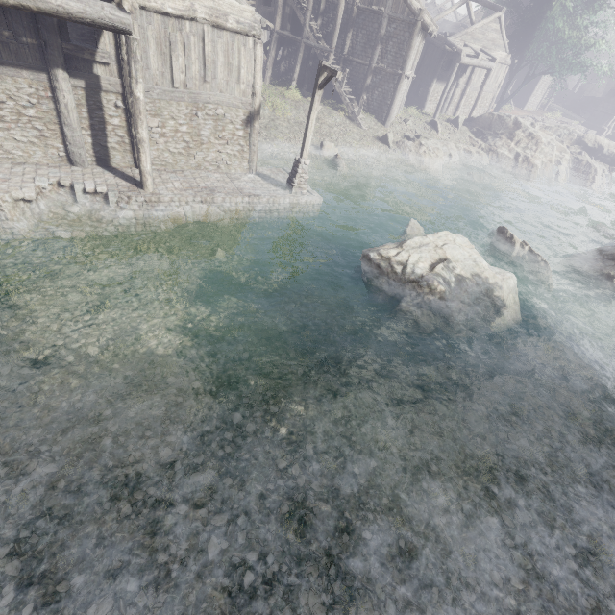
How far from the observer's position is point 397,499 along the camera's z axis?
6.31 meters

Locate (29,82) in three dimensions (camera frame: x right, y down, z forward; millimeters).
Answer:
(-8877, -7191, 9812)

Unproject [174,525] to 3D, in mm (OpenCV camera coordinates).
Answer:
(-2325, 3802, 5371)

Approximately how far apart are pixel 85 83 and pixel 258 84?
248 inches

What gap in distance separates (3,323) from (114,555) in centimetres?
650

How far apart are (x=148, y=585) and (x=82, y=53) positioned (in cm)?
1434

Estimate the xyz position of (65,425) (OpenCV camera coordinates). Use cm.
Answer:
(-496, 242, 631)

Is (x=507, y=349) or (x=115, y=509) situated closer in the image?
(x=115, y=509)

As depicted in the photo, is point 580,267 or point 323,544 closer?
point 323,544

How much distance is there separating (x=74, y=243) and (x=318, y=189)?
1177cm

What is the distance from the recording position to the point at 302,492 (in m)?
6.09

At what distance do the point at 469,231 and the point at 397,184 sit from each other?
5.47 metres

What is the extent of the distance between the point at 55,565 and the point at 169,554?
1.65 metres

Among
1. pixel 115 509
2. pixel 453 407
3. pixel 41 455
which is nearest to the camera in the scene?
pixel 115 509

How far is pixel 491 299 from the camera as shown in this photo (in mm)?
11703

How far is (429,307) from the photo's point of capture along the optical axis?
10758 millimetres

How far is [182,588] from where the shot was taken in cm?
477

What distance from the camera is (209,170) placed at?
14445mm

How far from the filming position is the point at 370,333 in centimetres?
1010

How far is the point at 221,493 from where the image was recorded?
586 cm

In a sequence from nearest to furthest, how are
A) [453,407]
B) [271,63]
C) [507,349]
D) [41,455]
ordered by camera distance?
1. [41,455]
2. [453,407]
3. [507,349]
4. [271,63]

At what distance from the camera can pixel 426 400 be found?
8.41 metres

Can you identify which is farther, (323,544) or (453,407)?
(453,407)
